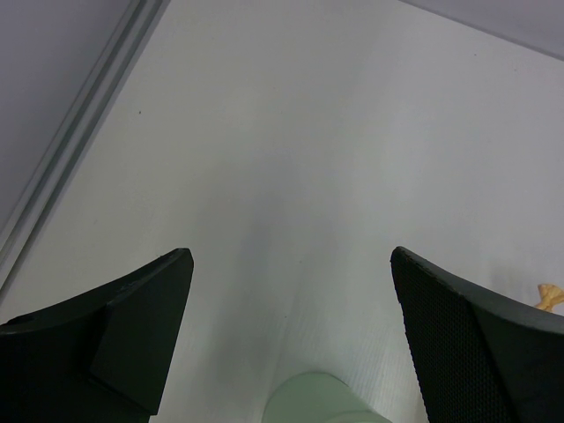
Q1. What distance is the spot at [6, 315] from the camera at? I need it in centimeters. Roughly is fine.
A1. 33 centimeters.

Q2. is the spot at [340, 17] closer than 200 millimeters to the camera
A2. No.

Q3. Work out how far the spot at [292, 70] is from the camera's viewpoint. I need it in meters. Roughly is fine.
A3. 0.43 meters.

